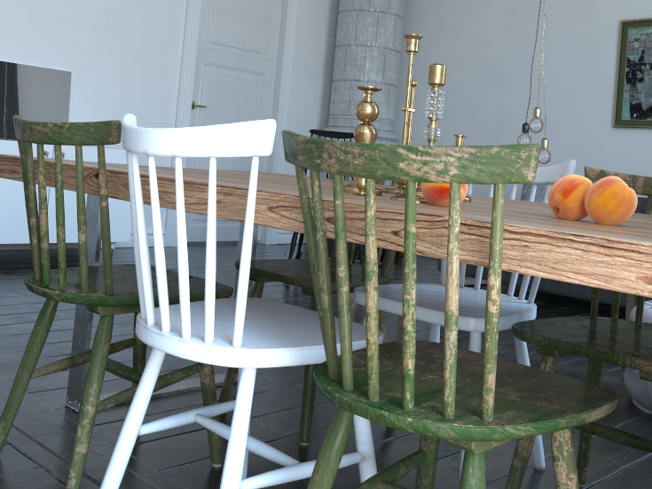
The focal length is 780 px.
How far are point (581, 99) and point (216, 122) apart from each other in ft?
9.66

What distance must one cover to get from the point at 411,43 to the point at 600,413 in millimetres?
1055

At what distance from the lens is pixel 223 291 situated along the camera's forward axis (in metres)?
1.94

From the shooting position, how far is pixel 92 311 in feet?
5.90

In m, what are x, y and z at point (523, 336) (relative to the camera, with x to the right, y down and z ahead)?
(0.44, 0.20, 1.78)

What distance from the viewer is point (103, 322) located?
1802mm

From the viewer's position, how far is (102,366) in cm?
179

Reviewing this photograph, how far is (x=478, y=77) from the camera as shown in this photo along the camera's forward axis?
659cm

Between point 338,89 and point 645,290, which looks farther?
point 338,89

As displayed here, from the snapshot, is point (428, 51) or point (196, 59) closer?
point (196, 59)

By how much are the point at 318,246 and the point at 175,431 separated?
1.22 m

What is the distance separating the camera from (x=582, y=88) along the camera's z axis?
594 cm

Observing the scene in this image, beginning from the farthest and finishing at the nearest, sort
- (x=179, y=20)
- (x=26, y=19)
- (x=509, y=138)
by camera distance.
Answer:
(x=509, y=138)
(x=179, y=20)
(x=26, y=19)

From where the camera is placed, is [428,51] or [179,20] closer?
[179,20]

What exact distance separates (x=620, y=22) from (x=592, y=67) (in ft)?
1.28

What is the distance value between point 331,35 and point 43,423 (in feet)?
18.2

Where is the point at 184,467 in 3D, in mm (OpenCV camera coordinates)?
(-346, 539, 2030)

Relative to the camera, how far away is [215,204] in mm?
1359

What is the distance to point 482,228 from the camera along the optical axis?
108 centimetres

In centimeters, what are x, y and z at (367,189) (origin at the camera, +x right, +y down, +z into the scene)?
(6, -8, 110)

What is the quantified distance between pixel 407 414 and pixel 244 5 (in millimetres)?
5836

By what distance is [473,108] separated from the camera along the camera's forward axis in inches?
262

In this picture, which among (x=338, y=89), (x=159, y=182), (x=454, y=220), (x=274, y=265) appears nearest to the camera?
(x=454, y=220)
